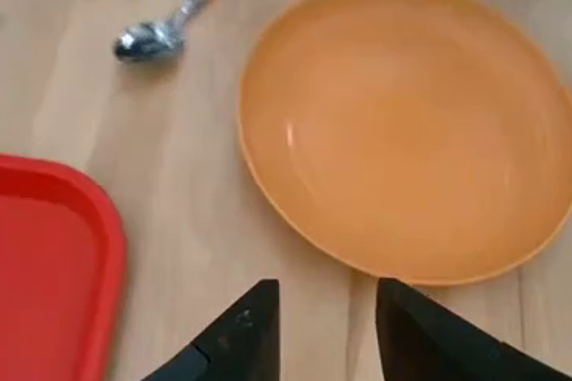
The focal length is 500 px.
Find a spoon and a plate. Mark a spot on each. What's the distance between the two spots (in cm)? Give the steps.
Spoon: at (150, 40), depth ≈ 37.3 cm
Plate: at (410, 138), depth ≈ 38.9 cm
Difference in the image plane ≈ 21.1 cm
Depth difference = 38.9 - 37.3 = 1.6 cm
Distance = √(difference in the image plane² + depth difference²) = √(21.1² + 1.6²) = 21.2 cm
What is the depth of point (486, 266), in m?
0.330
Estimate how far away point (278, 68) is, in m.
0.383
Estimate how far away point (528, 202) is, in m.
0.364
